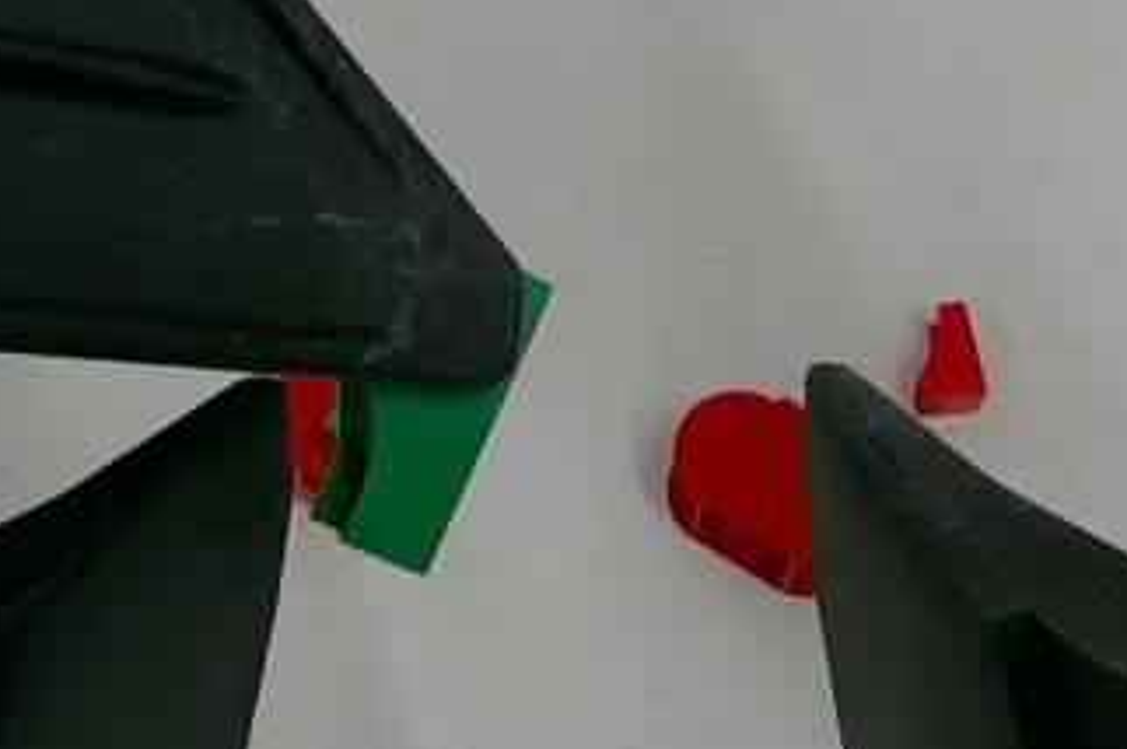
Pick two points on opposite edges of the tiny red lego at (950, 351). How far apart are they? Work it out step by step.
Actual size ≈ 3.6 cm
Edge pixels: (950, 302), (950, 414)
Apparent size = 414 - 302 = 112 px
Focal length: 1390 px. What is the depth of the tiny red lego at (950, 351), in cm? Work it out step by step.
Distance = focal length × actual size / apparent size = 1390 × 3.6 / 112 = 44.7 cm
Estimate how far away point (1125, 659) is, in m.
0.072
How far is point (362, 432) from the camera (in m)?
0.135
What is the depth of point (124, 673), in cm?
9.4
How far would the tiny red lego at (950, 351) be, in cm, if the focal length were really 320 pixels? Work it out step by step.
Distance = focal length × actual size / apparent size = 320 × 3.6 / 112 = 10.3 cm
